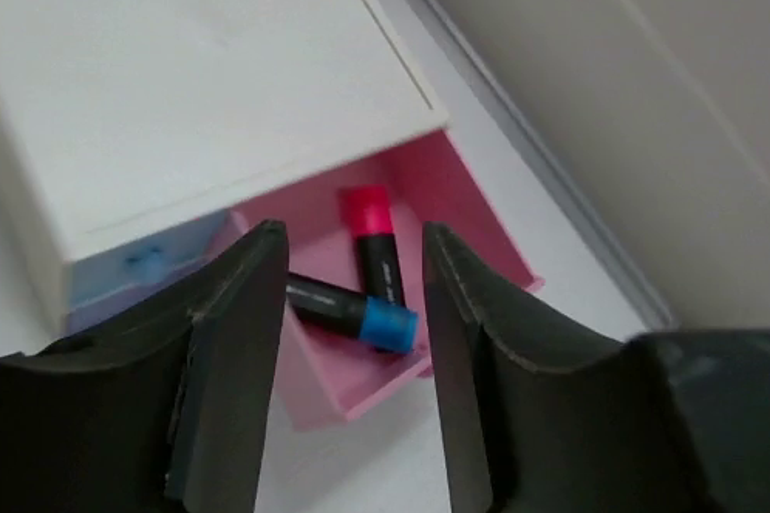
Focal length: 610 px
required jaw opening for the blue cap at <388, 325>: 3 centimeters
depth to the blue cap at <388, 325>: 35 centimeters
viewer distance to the blue-capped marker at <353, 314>: 35 centimeters
